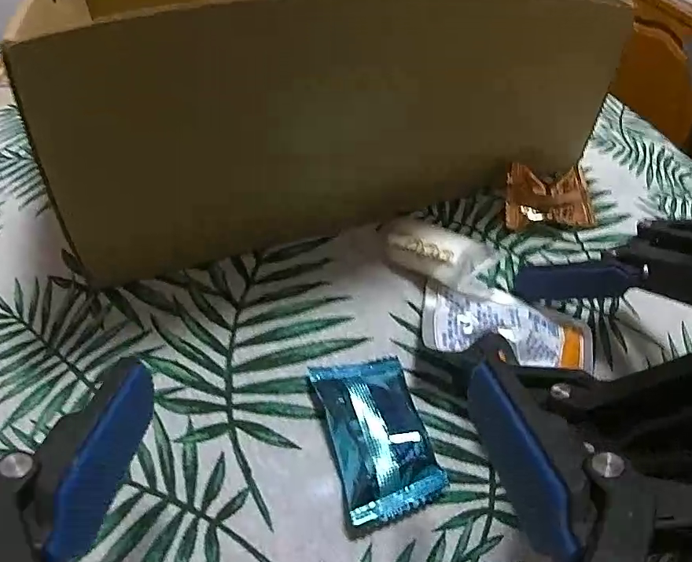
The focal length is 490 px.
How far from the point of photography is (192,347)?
188mm

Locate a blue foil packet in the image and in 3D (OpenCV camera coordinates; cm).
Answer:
(377, 442), at (1.1, 5.5, 15.8)

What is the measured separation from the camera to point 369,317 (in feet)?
0.686

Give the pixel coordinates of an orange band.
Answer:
(572, 348)

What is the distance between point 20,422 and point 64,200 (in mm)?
91

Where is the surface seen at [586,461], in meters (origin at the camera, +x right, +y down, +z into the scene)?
(0.044, 0.034, 0.077)

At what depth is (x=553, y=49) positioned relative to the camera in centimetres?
20.3

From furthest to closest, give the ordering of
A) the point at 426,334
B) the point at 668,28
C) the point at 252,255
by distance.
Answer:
the point at 668,28 > the point at 252,255 > the point at 426,334

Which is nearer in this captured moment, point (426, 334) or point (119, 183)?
point (119, 183)

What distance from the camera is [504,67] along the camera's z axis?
19.9 centimetres

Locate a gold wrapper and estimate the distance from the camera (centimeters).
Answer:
(546, 198), 24.3 centimeters

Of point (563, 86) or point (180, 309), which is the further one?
point (563, 86)

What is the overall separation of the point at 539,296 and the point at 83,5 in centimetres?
34.2

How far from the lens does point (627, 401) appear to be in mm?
127

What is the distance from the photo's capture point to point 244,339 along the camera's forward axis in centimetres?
19.4

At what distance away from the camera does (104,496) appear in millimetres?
81

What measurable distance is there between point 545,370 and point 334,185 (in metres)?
0.119

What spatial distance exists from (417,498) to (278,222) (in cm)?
13.2

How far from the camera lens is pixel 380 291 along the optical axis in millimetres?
218

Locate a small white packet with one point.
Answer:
(428,249)

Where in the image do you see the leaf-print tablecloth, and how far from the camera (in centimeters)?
(193, 343), 19.0 centimeters

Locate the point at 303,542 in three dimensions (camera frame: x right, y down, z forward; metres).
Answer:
(-0.013, 0.088, 0.145)

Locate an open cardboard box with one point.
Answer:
(311, 131)
